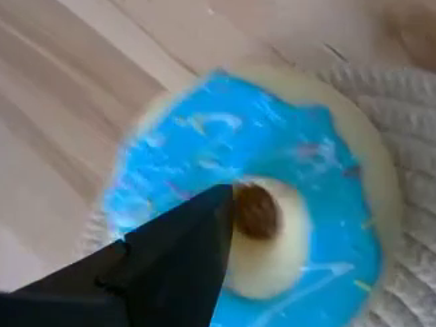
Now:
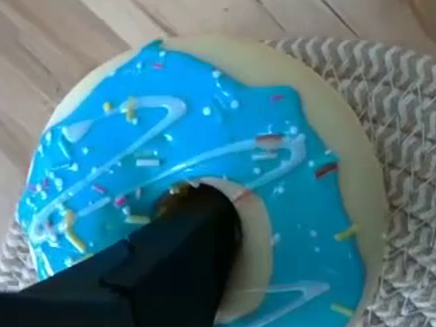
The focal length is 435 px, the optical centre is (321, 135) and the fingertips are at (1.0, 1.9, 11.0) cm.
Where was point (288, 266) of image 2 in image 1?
[321, 250]
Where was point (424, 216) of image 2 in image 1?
[433, 209]
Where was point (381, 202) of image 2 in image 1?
[397, 198]
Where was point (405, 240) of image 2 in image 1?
[418, 230]
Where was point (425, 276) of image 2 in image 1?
out of view
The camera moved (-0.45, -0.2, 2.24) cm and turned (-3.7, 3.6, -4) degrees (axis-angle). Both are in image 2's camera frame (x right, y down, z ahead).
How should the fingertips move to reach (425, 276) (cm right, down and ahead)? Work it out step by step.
In image 1: out of view, so can't triangulate
Depth ≈ 10.8 cm
Right of the camera = (x − centre x) × depth ÷ focal length = (425 − 321) × 10.8 ÷ 435 = 2.6 cm
Down from the camera = (y − centre y) × depth ÷ focal length = (276 − 135) × 10.8 ÷ 435 = 3.5 cm
From the fingertips = (right, down, depth) − fingertips = (2.6, 3.5, 10.8) − (1.0, 1.9, 11.0) = (1.6, 1.6, -0.2) cm
Between the fingers? maybe
